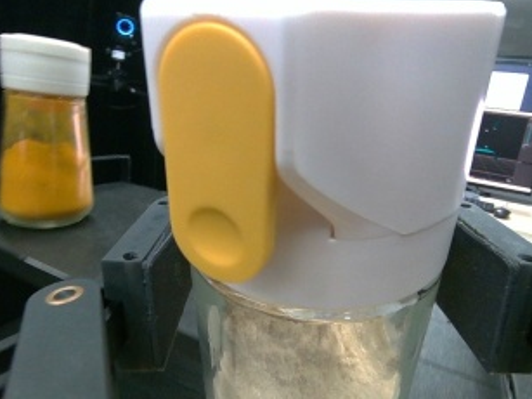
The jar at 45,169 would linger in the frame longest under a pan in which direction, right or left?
left
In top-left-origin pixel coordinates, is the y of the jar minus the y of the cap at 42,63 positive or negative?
positive
